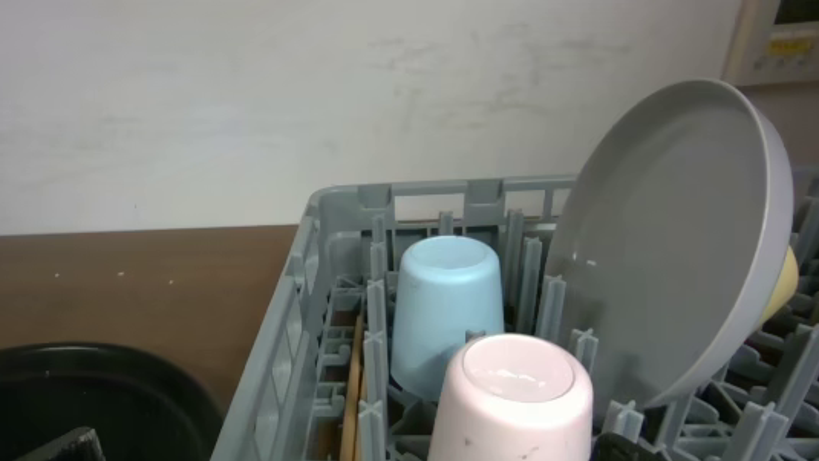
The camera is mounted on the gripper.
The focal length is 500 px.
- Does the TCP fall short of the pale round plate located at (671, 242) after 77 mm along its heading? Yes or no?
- Yes
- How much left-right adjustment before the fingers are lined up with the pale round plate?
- 174 mm to the right
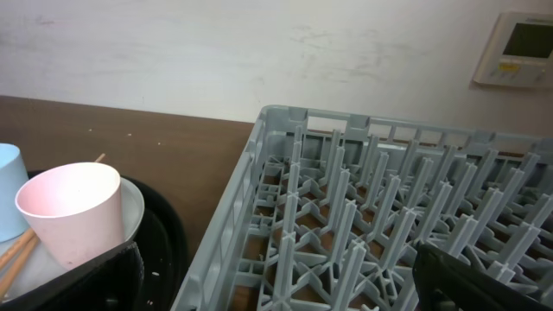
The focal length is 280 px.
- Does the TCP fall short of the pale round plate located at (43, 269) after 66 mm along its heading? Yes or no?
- Yes
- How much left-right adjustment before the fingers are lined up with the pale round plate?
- 220 mm to the left
